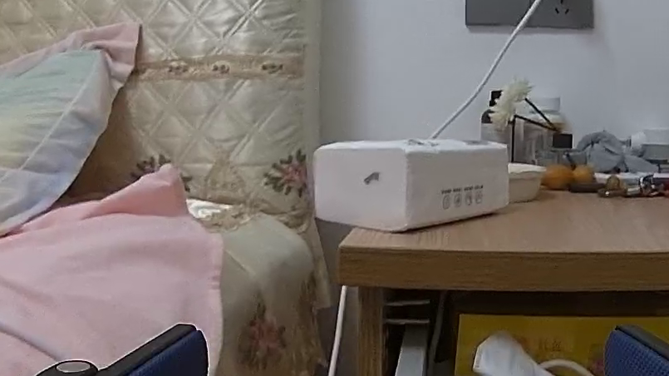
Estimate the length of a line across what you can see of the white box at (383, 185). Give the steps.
Physical size ≈ 15.8 cm
Opposite edges: (314, 187), (508, 182)
Size in the image = √((508 - 314)² + (187 - 182)²) = 194 px
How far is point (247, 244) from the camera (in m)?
0.55
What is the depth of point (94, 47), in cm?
66.7
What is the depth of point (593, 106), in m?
0.81
